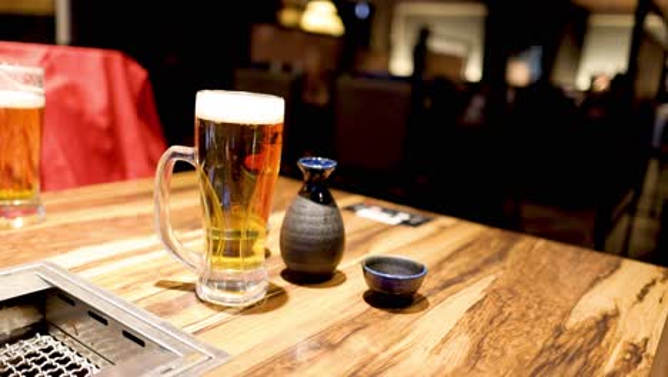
Input: how far between the beer mug located at <229, 193> and the mug handle located at <164, 204>
Output: about 2.3 inches
Input: What's the range from the camera to point <220, 309>?
Output: about 26.4 inches
Input: Estimate the true distance between the black ceramic sake bottle located at <313, 224> and point <137, 317>.
Output: about 7.0 inches
Input: What's the range from the camera to the beer mug located at <229, 193>?
Output: about 26.7 inches
Input: i need the depth for the mug handle located at <164, 204>
Output: about 27.0 inches
Input: hey which is further back, point <137, 317> or point <2, 202>
Output: point <2, 202>
Input: How far away from the viewer does the black ceramic sake bottle located at <313, 224> sit?
Output: about 28.6 inches
